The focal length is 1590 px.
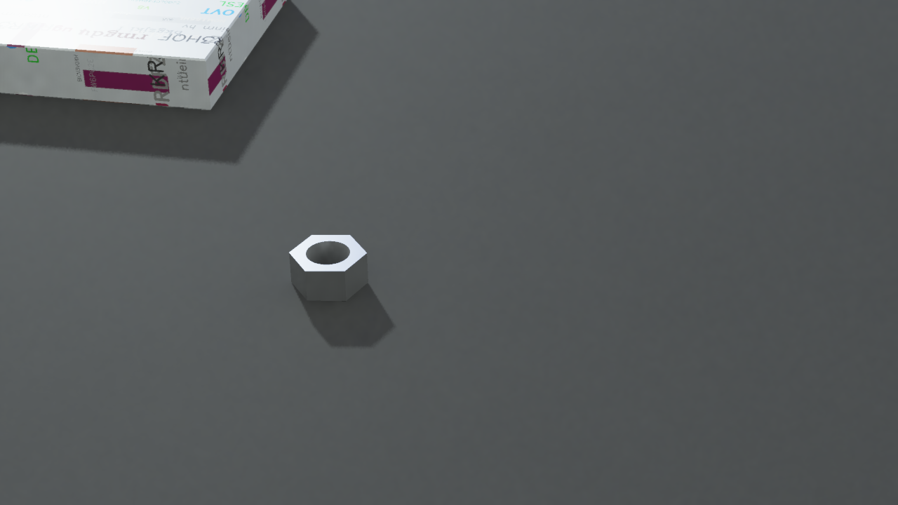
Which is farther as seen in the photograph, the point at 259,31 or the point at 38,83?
the point at 259,31

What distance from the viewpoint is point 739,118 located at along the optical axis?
2.361 feet

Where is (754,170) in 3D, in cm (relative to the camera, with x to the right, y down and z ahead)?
(13.1, -3.5, 67.9)

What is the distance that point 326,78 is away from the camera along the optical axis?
760 mm

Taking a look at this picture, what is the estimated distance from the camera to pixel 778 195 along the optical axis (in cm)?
66.1

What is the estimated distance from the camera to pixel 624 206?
25.78 inches

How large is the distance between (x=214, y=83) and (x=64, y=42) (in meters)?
0.072

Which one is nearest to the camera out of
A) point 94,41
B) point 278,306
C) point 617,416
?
point 617,416

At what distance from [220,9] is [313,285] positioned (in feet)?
0.730

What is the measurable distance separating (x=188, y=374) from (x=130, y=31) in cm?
24.2

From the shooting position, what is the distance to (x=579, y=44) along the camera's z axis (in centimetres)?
78.9

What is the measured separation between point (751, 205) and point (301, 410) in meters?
0.221

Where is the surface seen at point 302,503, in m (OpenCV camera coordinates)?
(-0.046, 0.079, 0.502)

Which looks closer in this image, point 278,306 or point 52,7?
point 278,306

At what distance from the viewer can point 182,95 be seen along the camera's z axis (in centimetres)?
73.0

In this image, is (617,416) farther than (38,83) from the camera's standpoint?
No

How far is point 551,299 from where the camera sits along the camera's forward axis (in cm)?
59.8

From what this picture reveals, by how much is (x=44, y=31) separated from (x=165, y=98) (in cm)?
6.9

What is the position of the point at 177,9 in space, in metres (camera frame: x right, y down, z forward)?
(-0.131, -0.117, 0.766)

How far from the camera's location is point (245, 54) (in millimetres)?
775

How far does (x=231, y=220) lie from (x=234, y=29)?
142mm

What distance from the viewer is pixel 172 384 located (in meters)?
0.555

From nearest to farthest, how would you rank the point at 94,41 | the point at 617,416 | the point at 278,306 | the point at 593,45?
the point at 617,416, the point at 278,306, the point at 94,41, the point at 593,45
